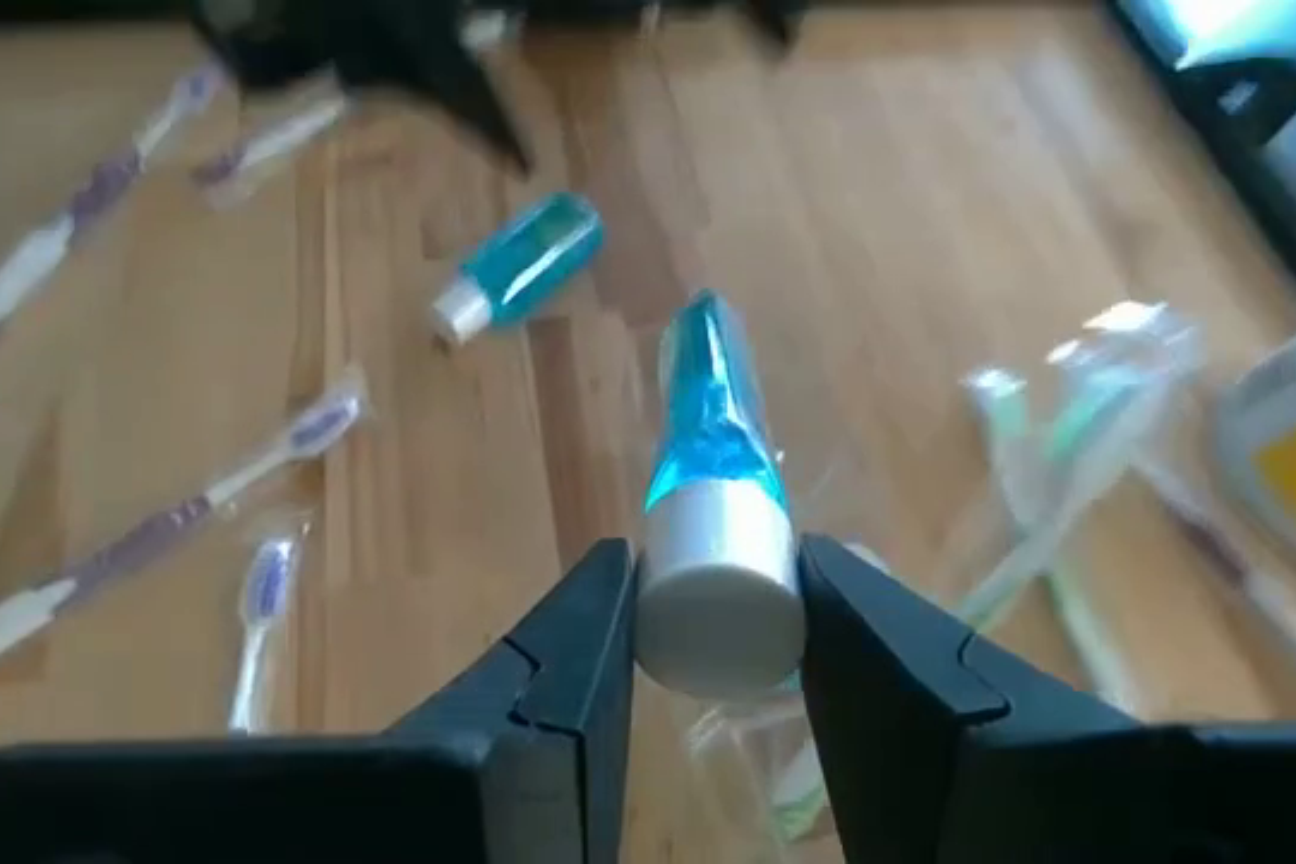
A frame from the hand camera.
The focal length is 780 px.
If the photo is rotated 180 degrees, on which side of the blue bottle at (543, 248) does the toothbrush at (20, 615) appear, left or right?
Right.
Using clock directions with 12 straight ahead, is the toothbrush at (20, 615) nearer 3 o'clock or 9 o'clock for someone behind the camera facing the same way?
9 o'clock.
